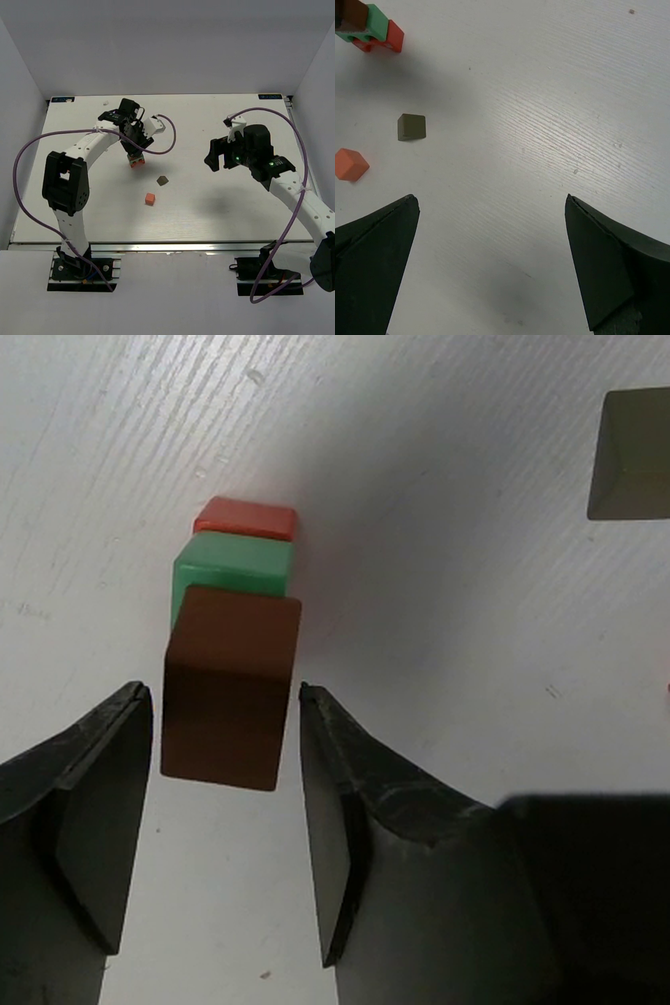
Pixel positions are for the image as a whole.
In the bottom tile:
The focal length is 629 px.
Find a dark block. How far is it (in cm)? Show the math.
Location: (658, 450)
Edge pixels: (656, 387), (660, 518)
Size in the image = sqrt((660 - 656)^2 + (518 - 387)^2) = 131 px
Actual size: about 3.9 cm
Distance = focal length * actual size / size in the image = 629 * 3.9 / 131 = 18.7 cm
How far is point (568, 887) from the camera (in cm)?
3.1
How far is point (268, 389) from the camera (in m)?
0.197
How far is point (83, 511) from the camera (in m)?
0.221
